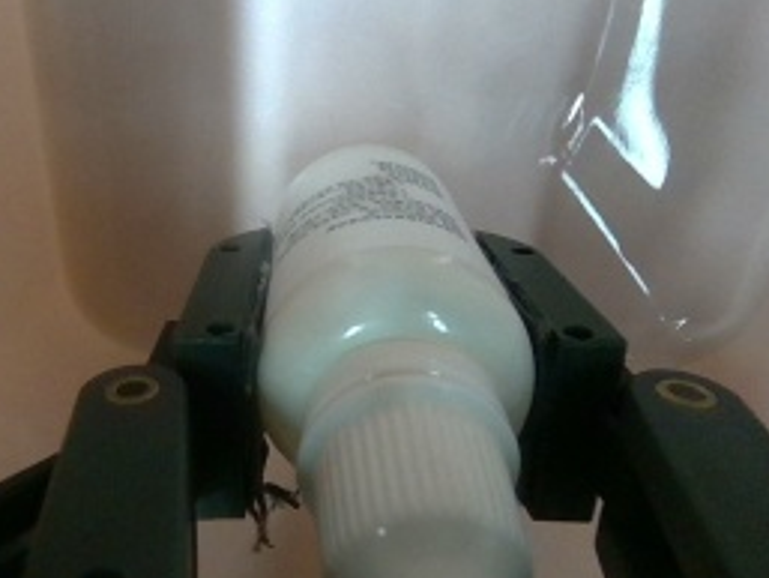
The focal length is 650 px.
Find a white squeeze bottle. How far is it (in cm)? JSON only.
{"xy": [396, 378], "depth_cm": 6.7}
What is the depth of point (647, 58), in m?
0.112
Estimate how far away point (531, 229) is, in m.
0.128
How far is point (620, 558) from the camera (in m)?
0.070
